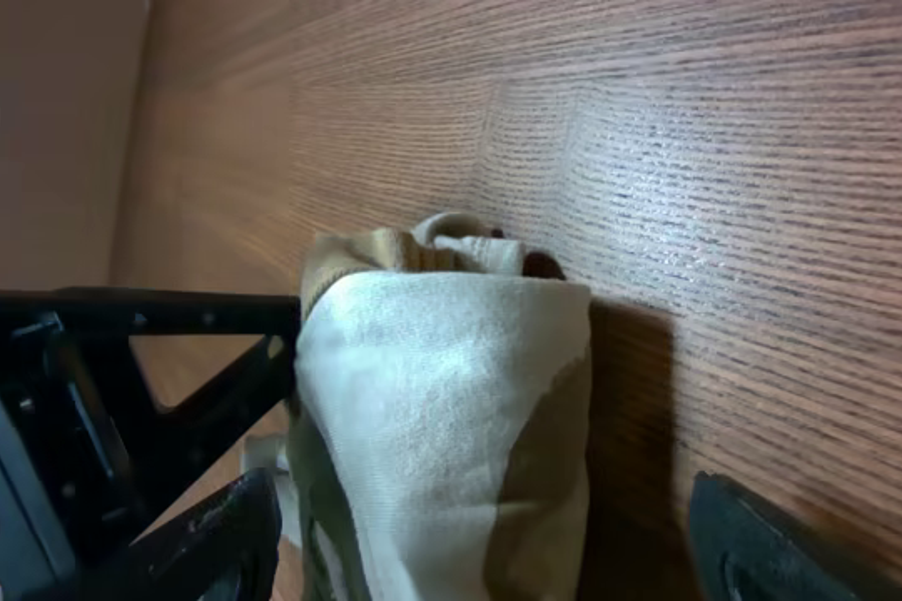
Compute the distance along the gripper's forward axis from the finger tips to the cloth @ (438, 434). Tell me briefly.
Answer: Still 1.8 centimetres.
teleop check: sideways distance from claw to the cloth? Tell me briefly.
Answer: Close to 1.2 centimetres to the left.
